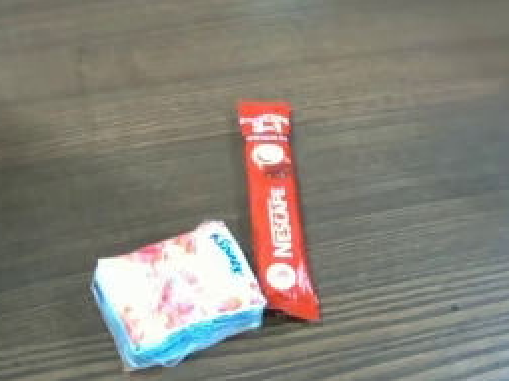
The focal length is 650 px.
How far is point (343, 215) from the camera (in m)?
0.376
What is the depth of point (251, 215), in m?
0.359
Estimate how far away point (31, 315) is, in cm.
32.4
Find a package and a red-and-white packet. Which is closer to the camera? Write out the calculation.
Package: pixel (175, 291), depth ≈ 30.4 cm
Red-and-white packet: pixel (265, 115), depth ≈ 40.7 cm
Depths: 30.4 < 40.7
Closer: package
